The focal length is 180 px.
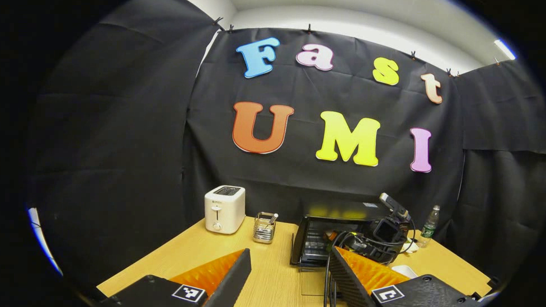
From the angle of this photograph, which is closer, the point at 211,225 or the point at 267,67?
the point at 211,225

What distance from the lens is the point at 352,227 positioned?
407 mm

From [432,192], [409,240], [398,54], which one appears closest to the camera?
[409,240]

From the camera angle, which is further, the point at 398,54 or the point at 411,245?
the point at 398,54

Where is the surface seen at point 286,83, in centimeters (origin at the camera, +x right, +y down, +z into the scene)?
(6.3, -45.2, 94.2)

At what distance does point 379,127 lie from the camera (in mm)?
869

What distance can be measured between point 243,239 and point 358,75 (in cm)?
113.2

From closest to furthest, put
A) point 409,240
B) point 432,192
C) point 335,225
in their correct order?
1. point 335,225
2. point 409,240
3. point 432,192

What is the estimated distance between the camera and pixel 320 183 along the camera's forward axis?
86.1 cm

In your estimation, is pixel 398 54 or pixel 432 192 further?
pixel 398 54

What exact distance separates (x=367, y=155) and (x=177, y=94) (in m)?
1.069

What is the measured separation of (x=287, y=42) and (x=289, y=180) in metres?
0.982

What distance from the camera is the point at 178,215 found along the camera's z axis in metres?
0.858

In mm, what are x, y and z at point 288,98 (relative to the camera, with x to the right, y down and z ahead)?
(77, -346, 935)

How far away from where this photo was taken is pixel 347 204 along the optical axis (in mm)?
570

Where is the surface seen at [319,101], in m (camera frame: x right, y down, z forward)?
(0.242, -0.329, 0.919)

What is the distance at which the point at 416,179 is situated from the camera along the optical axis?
30.47 inches

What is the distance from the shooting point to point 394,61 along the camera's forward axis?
87.7 cm

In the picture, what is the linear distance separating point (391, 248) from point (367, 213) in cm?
17.6

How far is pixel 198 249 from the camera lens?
45.3cm

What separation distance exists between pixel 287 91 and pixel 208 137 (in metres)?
0.510

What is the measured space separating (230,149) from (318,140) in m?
0.456

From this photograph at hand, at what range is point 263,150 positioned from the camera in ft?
2.992
